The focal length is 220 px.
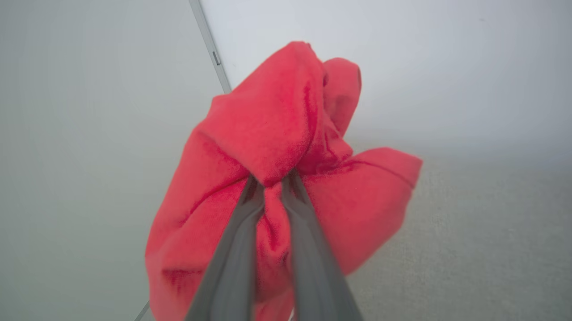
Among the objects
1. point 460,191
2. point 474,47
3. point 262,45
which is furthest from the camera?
point 262,45

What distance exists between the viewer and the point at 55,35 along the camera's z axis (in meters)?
0.306

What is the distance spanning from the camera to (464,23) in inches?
13.70

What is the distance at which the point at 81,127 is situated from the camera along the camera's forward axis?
1.173 feet

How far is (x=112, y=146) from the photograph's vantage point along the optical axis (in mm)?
406

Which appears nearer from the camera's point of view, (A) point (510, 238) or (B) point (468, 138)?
(A) point (510, 238)

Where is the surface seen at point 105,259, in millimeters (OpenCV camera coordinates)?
(-362, 215, 426)

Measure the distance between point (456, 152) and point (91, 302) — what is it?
2.722 ft

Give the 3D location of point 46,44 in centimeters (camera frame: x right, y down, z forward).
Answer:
(-35.0, -16.0, 30.0)

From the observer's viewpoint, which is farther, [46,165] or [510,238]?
[46,165]

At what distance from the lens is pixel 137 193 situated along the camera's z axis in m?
0.462

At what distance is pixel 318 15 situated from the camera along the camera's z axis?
44.4 centimetres

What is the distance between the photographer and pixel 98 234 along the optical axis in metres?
0.409

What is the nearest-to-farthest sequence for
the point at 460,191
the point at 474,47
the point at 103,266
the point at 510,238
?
the point at 510,238, the point at 460,191, the point at 474,47, the point at 103,266

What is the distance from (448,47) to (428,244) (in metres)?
0.344

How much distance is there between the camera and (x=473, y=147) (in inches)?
18.34

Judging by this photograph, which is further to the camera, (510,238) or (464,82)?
(464,82)

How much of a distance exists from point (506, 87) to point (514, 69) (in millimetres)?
33

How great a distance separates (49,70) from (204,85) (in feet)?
0.966

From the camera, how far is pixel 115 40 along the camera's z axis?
37.6cm

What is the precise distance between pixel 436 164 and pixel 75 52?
23.70 inches

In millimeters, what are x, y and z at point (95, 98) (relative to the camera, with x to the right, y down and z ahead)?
(-326, -94, 368)
